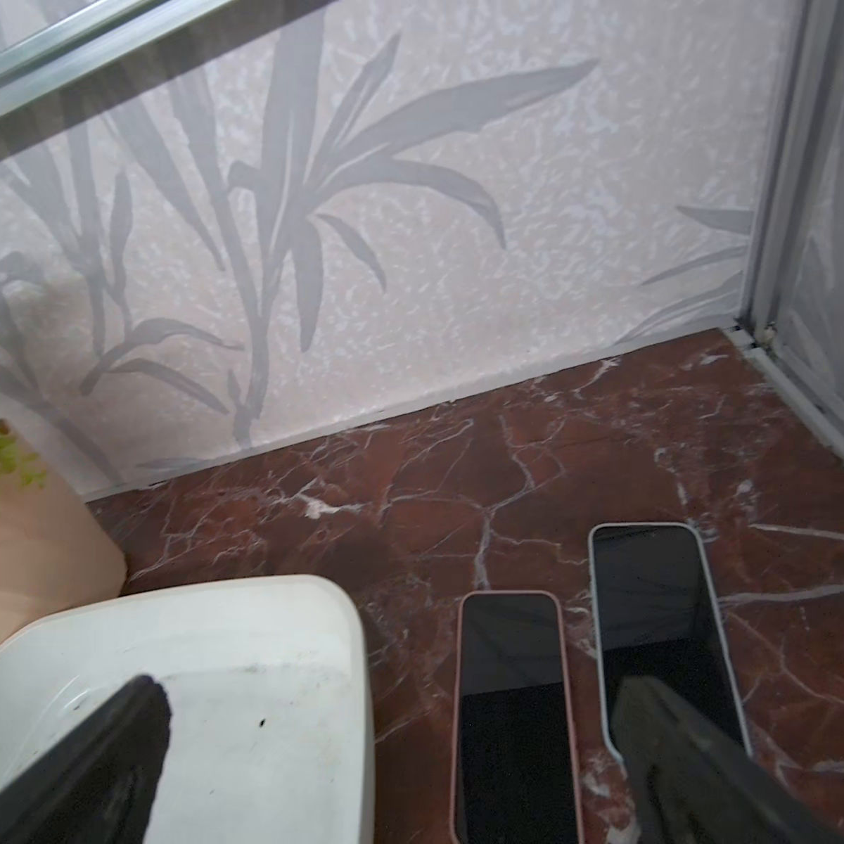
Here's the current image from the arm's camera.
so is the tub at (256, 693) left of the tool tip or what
Yes.

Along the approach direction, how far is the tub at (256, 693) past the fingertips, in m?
0.186

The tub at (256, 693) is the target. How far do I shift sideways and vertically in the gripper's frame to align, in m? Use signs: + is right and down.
[-0.110, 0.260]

